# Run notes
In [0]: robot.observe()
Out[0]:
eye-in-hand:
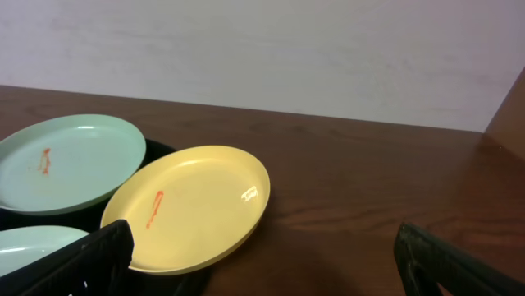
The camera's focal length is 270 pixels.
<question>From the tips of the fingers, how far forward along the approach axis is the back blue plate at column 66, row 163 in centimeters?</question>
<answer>23.8 centimeters</answer>
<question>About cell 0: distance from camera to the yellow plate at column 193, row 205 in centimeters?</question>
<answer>31.8 centimeters</answer>
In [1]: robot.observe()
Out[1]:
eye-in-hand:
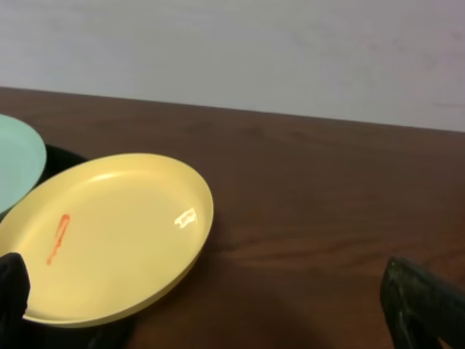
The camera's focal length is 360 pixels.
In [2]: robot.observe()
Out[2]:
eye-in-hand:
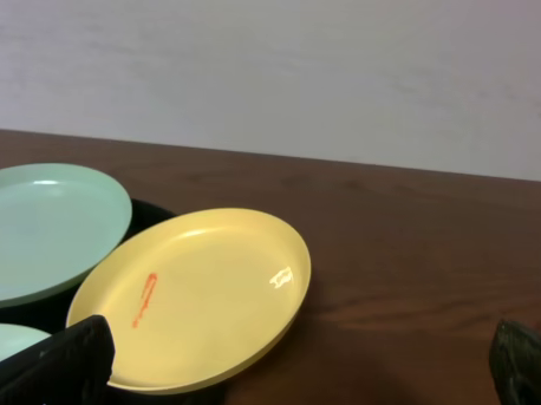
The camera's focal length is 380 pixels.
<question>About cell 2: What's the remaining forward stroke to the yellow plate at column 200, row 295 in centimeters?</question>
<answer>18.8 centimeters</answer>
